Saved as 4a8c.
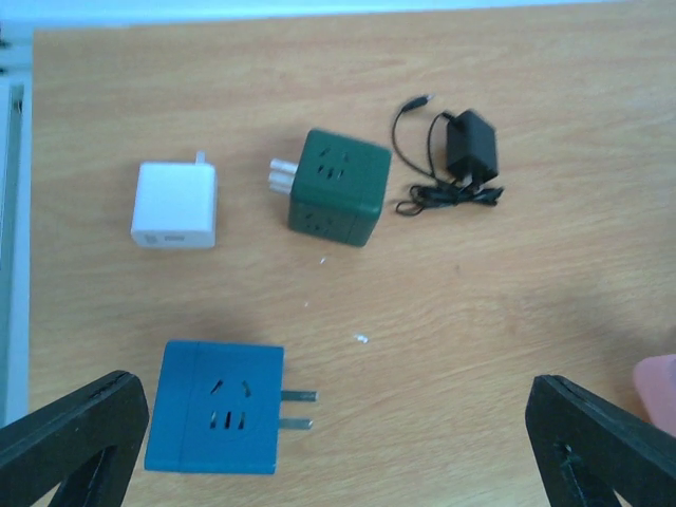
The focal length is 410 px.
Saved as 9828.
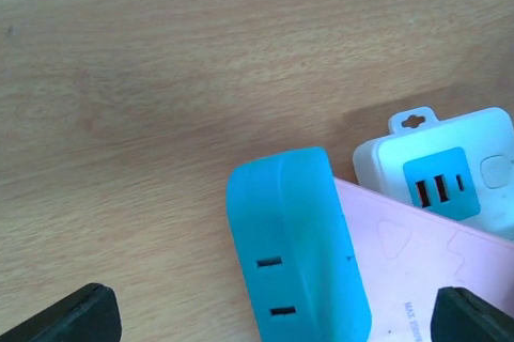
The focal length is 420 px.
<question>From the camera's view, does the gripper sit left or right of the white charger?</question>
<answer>left</answer>
